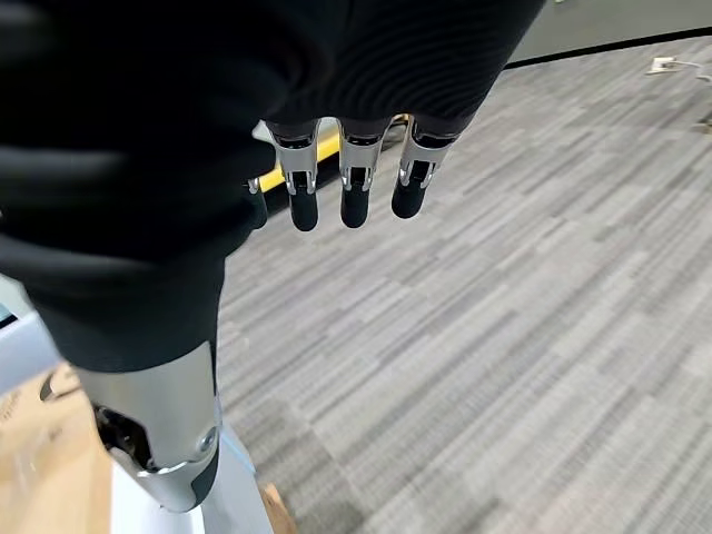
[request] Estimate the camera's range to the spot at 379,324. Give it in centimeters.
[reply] 84.7cm
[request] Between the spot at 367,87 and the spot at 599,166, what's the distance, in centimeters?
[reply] 122.7cm
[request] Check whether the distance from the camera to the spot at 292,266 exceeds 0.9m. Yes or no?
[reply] Yes
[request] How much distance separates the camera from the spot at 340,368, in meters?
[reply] 0.778m
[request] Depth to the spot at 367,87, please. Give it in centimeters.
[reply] 7.7cm
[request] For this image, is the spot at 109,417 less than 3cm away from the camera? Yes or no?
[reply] No
